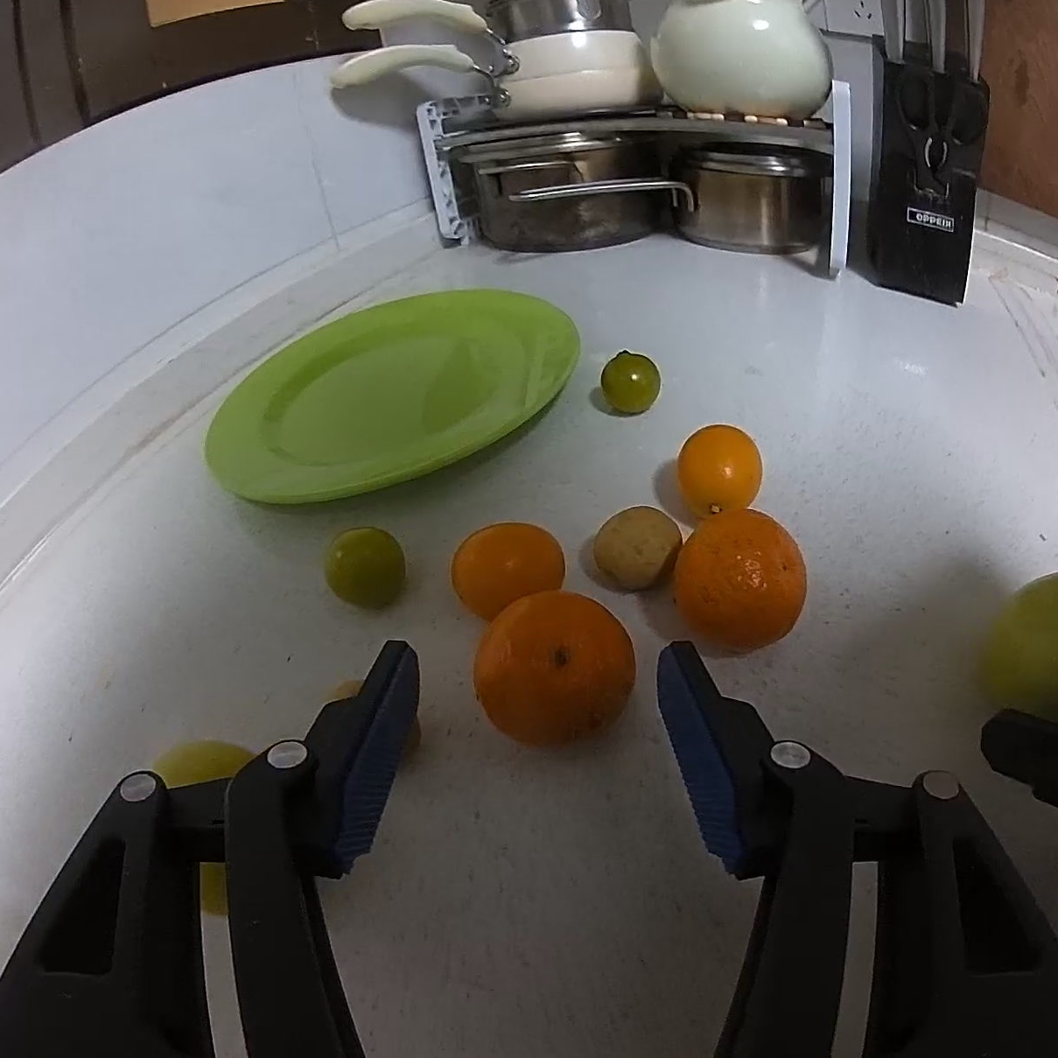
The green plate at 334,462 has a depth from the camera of 250 millimeters.
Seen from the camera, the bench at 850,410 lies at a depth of 237 millimeters.
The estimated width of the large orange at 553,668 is 41 millimeters.
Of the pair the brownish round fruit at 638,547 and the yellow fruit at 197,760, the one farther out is the brownish round fruit.
